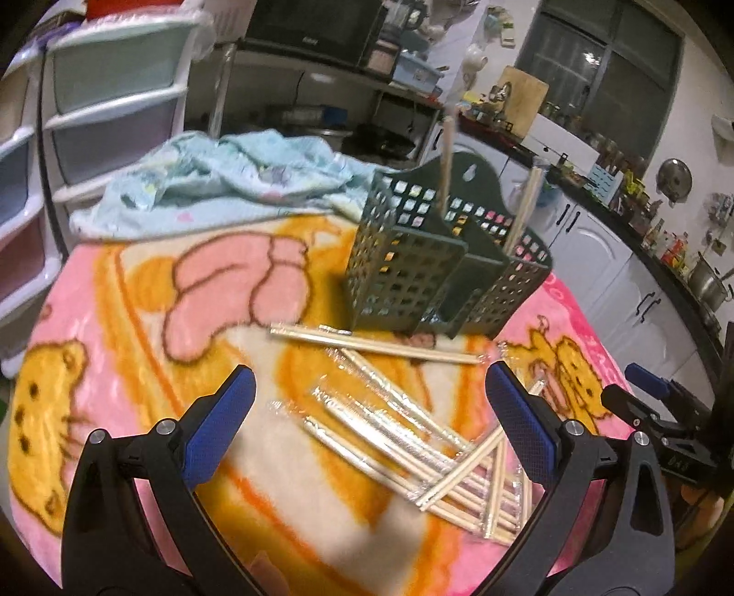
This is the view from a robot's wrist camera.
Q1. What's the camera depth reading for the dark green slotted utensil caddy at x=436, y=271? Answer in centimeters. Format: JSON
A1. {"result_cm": 21.1}

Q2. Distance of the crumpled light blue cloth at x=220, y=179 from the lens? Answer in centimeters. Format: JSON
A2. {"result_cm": 31.0}

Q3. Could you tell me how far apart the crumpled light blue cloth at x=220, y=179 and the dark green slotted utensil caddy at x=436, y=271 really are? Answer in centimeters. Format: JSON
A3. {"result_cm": 29.1}

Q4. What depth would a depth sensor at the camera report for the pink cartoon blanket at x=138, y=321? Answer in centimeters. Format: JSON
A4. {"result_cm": 17.5}

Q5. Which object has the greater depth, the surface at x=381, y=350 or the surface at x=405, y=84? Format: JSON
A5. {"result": "surface at x=405, y=84"}

